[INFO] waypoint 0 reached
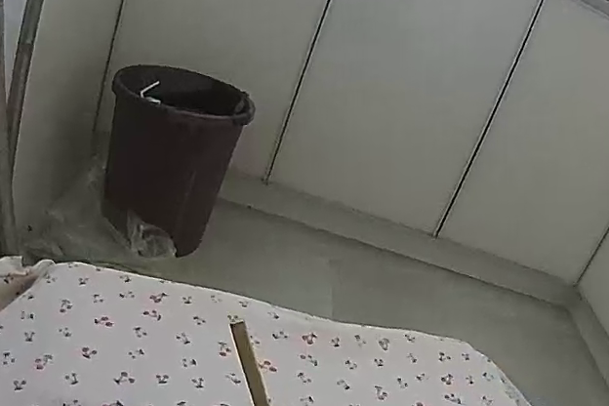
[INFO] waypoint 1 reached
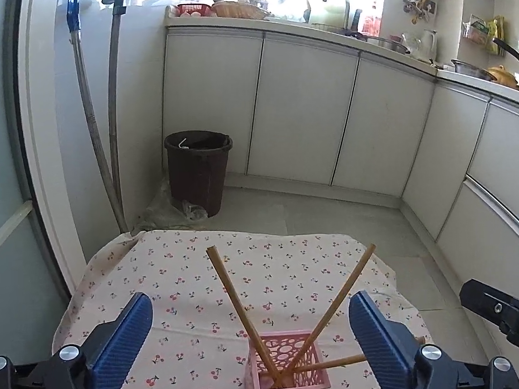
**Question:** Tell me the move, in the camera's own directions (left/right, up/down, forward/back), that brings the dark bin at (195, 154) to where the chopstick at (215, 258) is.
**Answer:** right by 161 mm; down by 266 mm; back by 672 mm

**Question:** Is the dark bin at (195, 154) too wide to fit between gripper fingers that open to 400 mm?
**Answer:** no

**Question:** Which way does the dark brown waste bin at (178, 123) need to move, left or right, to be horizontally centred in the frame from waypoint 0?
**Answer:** right

